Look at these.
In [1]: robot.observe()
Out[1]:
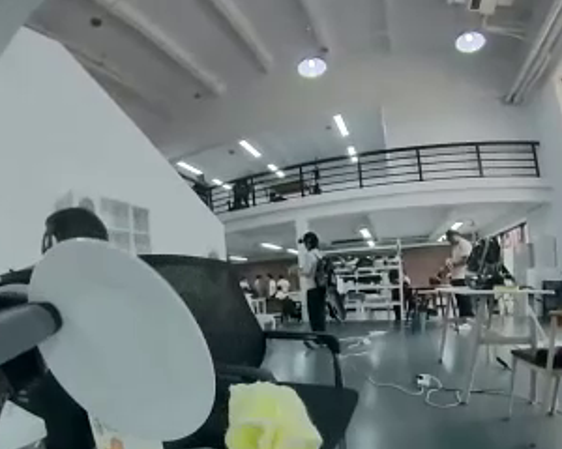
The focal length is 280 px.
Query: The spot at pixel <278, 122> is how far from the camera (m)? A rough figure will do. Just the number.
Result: 6.6
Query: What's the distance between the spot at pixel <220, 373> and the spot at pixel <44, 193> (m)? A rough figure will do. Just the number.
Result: 2.6
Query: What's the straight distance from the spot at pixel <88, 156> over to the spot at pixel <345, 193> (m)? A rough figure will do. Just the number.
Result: 4.5
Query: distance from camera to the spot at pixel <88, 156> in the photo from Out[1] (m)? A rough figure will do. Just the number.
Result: 2.8
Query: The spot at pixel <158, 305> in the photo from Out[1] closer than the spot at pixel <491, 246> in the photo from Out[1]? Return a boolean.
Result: True
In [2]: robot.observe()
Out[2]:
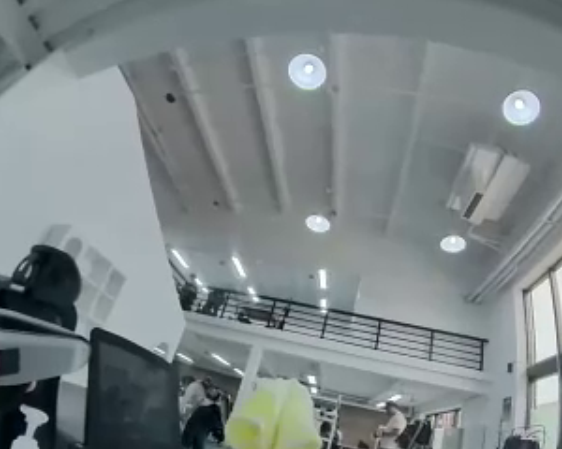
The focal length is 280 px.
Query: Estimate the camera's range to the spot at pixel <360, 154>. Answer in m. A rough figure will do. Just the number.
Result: 5.7
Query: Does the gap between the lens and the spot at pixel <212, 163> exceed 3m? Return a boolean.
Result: True
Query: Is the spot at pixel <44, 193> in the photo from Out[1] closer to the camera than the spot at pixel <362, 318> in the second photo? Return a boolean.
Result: True
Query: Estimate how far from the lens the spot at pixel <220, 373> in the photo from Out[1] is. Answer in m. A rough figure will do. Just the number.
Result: 0.6
